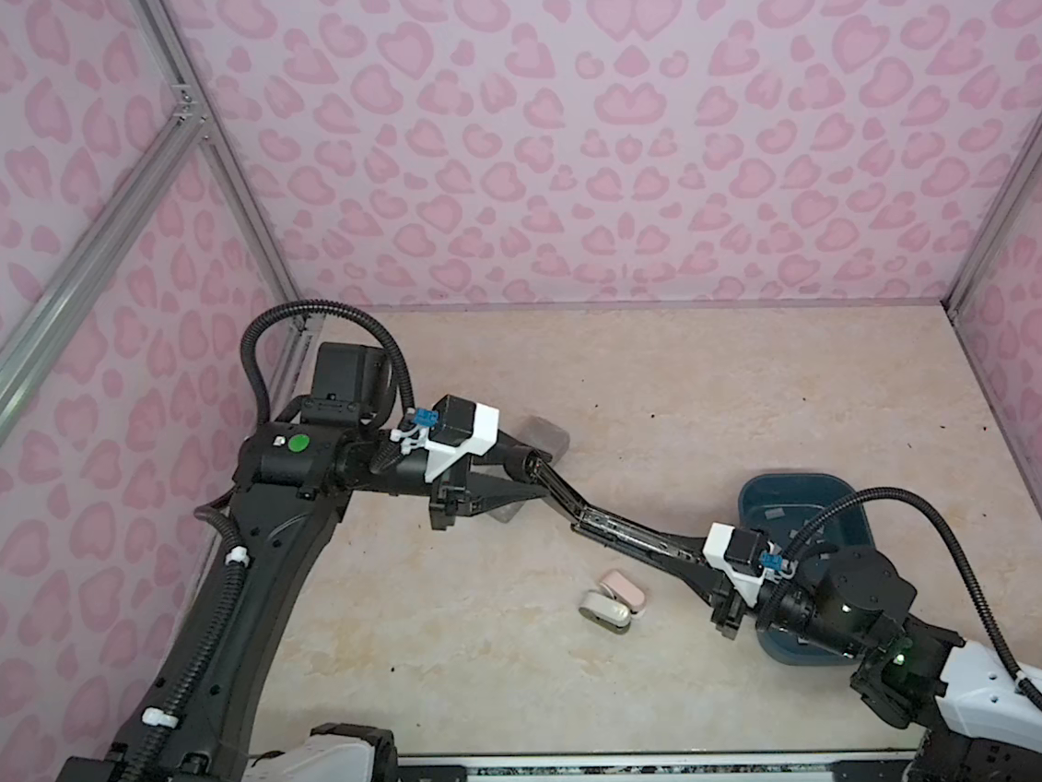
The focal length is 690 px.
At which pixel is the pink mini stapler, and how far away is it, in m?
(620, 586), 0.877 m
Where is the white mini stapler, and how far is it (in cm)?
(600, 609), 86.4 cm
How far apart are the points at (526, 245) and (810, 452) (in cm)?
56.8
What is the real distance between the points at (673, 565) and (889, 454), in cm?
50.9
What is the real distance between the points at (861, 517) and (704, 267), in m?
0.507
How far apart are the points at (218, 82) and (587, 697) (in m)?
0.943
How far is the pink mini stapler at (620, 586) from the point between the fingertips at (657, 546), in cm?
20.5
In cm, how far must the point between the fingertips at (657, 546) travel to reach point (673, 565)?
2.4
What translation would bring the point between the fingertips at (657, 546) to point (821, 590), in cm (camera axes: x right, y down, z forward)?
13.3, 1.2, -10.0
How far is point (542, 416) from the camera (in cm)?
107.4
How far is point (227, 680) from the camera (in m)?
0.416
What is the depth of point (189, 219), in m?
0.965
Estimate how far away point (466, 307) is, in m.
1.262
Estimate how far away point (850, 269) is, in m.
1.217
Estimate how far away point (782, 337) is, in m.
1.201
